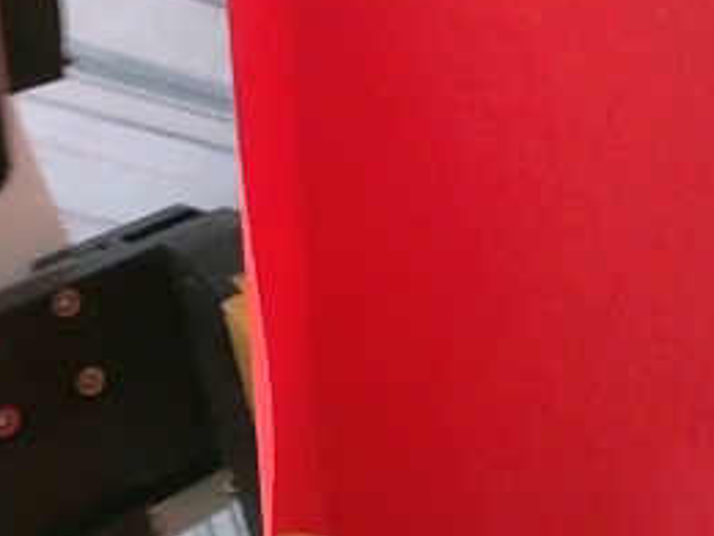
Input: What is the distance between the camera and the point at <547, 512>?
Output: About 5.2 in.
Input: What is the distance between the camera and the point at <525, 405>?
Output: About 5.0 in.
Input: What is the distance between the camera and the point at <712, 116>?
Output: About 4.8 in.
